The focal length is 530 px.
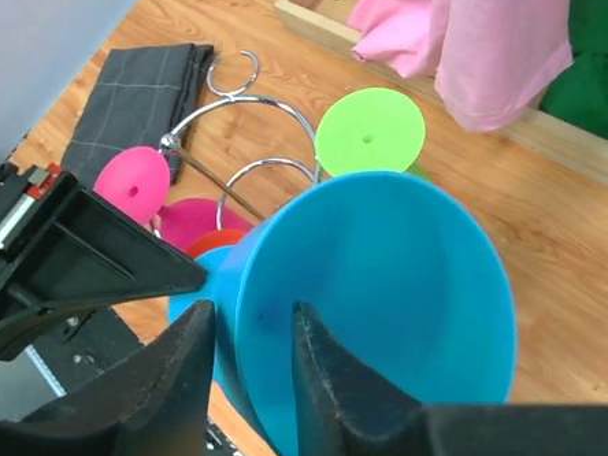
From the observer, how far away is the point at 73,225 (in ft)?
0.89

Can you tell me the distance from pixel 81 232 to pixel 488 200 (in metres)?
0.44

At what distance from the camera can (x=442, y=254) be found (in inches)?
7.21

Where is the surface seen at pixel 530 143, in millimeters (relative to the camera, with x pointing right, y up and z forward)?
(236, 88, 571)

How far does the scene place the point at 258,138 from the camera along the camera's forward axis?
70.0cm

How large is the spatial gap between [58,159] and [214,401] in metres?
0.46

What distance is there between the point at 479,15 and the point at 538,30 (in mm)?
54

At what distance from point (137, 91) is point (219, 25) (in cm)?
15.6

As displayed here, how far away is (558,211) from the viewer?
551 millimetres

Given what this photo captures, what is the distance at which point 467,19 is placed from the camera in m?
0.35

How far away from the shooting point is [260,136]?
0.70 m

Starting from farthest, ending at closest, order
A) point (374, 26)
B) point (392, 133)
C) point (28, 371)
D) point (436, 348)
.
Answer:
1. point (28, 371)
2. point (374, 26)
3. point (392, 133)
4. point (436, 348)

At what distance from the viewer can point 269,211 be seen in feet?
2.16

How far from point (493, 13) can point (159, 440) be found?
33.7 cm

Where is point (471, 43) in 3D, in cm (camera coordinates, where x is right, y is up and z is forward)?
(11.2, 12.3, 36.4)

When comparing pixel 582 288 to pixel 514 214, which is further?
pixel 514 214

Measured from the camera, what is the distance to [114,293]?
0.875 ft

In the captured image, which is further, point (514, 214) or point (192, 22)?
point (192, 22)

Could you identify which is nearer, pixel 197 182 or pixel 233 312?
pixel 233 312

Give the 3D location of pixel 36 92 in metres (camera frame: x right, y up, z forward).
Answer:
(-0.460, 0.233, 0.894)

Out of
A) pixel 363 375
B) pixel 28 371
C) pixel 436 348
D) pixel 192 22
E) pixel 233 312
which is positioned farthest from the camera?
pixel 192 22

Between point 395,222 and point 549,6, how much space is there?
0.825 ft

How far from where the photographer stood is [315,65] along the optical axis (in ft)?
2.33
